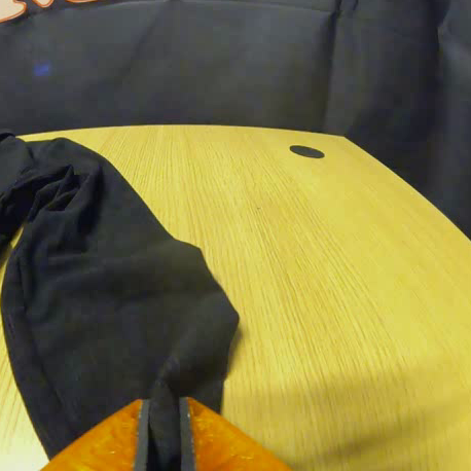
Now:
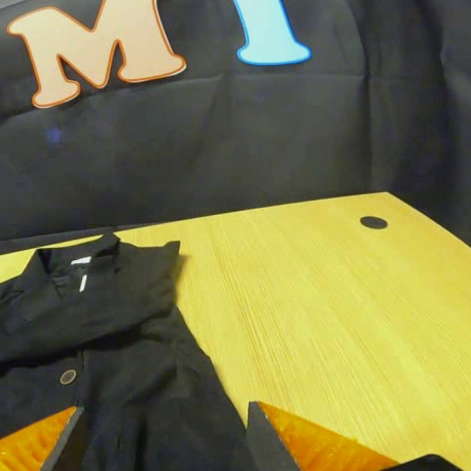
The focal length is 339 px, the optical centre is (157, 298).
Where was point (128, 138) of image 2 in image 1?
[62, 52]
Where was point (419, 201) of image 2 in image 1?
[384, 153]
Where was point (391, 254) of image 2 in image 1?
[296, 172]
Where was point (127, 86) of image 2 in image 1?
[71, 6]
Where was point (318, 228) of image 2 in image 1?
[220, 141]
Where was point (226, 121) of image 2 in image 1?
[164, 39]
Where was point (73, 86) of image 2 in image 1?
[20, 6]
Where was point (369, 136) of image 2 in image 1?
[330, 72]
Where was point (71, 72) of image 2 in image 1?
out of view
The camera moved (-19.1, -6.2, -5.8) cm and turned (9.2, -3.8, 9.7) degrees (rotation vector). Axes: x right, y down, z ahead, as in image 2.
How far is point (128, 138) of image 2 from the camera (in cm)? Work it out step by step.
Match in image 1: (62, 52)
Lens distortion: too large to triangulate
Depth ≈ 68.1 cm
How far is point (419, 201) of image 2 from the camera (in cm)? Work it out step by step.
Match in image 1: (384, 153)
Lens distortion: too large to triangulate
Depth ≈ 64.3 cm
